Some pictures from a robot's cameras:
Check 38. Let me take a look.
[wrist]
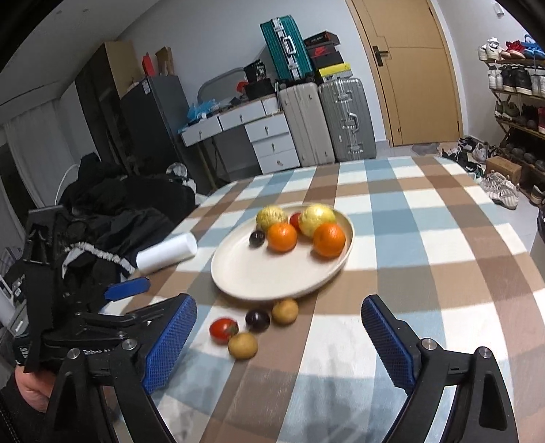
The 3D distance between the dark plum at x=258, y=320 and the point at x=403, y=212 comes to 27.5 centimeters.
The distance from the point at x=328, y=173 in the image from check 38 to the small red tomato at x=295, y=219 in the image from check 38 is 27.0 centimeters.
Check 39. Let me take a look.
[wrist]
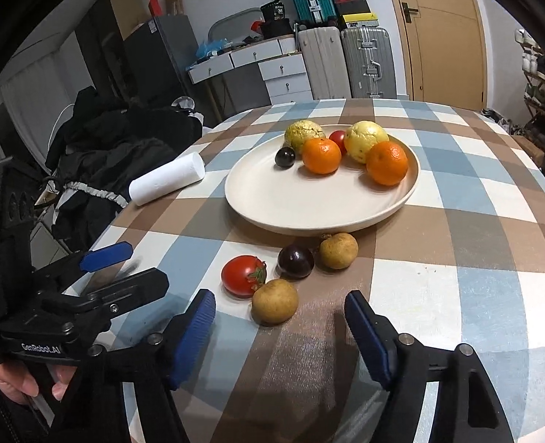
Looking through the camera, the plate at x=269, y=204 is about 22.6 centimeters away.
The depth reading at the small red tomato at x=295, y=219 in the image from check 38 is 34.3 centimeters.
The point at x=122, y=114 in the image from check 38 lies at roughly 215.4 centimeters from the camera.
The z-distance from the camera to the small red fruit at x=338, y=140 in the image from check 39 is 24.6 centimeters.
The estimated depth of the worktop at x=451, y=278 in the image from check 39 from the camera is 12.0 centimeters.
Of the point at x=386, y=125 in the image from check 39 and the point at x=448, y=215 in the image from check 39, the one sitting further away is the point at x=386, y=125 in the image from check 39.
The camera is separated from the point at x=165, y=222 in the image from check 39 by 27.3 centimeters.
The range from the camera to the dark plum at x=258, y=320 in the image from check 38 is 21.5 centimeters.
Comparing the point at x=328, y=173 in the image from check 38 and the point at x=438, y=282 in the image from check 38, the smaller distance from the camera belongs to the point at x=438, y=282 in the image from check 38.
